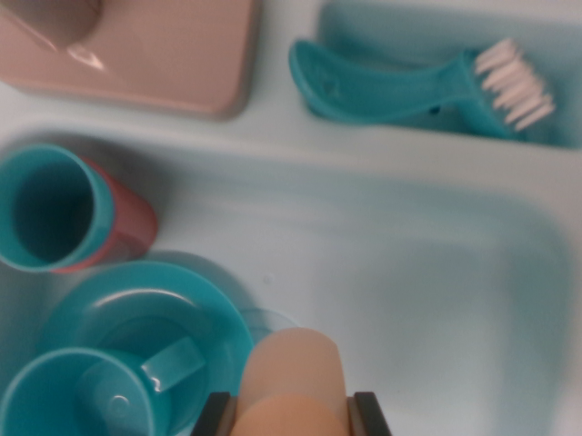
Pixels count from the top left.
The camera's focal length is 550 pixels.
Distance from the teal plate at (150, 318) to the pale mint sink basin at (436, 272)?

0.125 metres

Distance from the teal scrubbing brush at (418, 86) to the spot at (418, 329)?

0.104 metres

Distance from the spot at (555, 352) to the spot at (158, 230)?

0.165 metres

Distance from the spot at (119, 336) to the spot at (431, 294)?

0.136 metres

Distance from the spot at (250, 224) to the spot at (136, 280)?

0.054 metres

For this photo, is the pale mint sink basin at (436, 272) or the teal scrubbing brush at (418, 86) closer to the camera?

the teal scrubbing brush

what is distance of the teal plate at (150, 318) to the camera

0.242 metres

